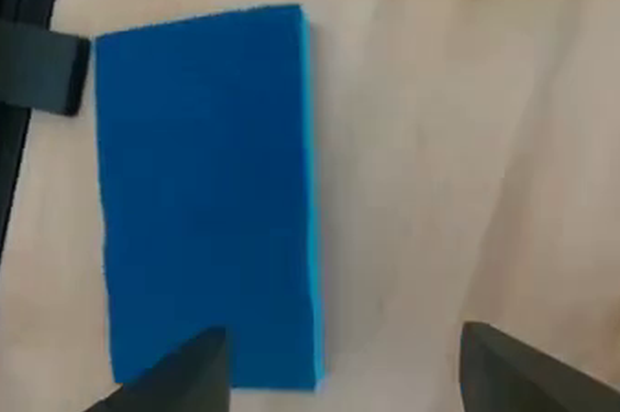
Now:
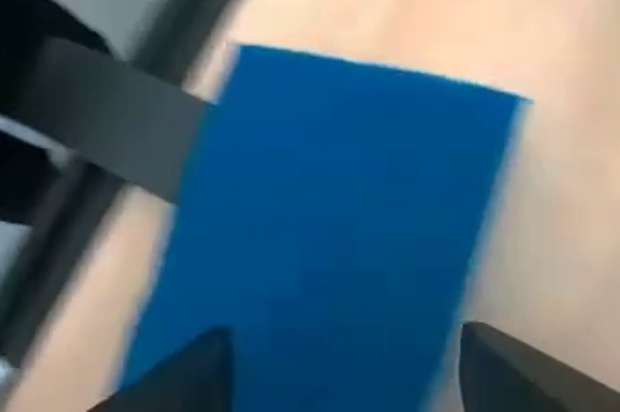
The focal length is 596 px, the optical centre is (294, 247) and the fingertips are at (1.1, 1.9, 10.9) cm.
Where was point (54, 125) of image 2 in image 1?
out of view
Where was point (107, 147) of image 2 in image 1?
[7, 85]
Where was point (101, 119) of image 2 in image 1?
out of view
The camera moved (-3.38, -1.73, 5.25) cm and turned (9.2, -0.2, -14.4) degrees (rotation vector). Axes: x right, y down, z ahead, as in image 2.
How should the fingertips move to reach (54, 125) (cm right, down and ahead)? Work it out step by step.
Match in image 1: out of view, so can't triangulate
Estimated depth ≈ 13.8 cm
Right of the camera = (x - centre x) × depth / focal length = (54 - 294) × 13.8 / 596 = -5.6 cm
Down from the camera = (y - centre y) × depth / focal length = (125 - 247) × 13.8 / 596 = -2.8 cm
From the fingertips = (right, down, depth) - fingertips = (-5.6, -2.8, 13.8) - (1.1, 1.9, 10.9) = (-6.7, -4.7, 2.9) cm
Between the fingers? no
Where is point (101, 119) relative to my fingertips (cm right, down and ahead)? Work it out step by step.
Match in image 1: out of view, so can't triangulate
Estimated depth ≈ 13.4 cm
Right of the camera = (x - centre x) × depth / focal length = (101 - 294) × 13.4 / 596 = -4.3 cm
Down from the camera = (y - centre y) × depth / focal length = (119 - 247) × 13.4 / 596 = -2.9 cm
From the fingertips = (right, down, depth) - fingertips = (-4.3, -2.9, 13.4) - (1.1, 1.9, 10.9) = (-5.4, -4.8, 2.5) cm
Between the fingers? no
